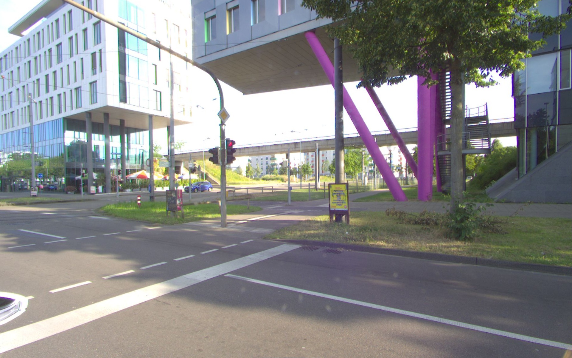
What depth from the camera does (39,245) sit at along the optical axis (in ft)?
23.7

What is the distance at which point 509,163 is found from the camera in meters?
27.8

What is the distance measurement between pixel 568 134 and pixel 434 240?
20.4 m

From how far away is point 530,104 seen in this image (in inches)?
660

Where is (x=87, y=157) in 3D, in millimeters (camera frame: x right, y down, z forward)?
(-30768, -4051, 45267)

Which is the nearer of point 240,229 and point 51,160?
point 240,229

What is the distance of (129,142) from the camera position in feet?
166

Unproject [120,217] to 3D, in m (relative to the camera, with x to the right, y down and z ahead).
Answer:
(-7.17, 1.38, 12.68)

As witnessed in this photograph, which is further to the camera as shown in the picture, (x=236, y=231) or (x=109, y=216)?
(x=109, y=216)

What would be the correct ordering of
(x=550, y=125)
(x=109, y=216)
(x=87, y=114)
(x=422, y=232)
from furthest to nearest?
(x=87, y=114) → (x=550, y=125) → (x=109, y=216) → (x=422, y=232)

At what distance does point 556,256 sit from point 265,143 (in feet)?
151

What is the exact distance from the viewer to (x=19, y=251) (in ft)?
21.1

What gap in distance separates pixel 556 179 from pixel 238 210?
15.8 meters

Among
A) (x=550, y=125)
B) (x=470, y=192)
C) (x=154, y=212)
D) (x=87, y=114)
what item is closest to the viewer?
(x=470, y=192)

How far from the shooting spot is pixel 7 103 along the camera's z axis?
55.3m

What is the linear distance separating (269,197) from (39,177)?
35766 mm

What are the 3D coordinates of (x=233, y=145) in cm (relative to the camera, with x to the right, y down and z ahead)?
(-184, -131, 1019)

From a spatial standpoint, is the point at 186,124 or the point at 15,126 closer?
the point at 186,124

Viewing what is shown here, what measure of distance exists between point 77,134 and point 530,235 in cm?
5320

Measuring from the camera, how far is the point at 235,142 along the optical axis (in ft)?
33.3

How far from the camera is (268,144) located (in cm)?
4970

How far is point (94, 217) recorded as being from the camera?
1273cm

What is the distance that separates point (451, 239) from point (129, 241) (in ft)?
27.2
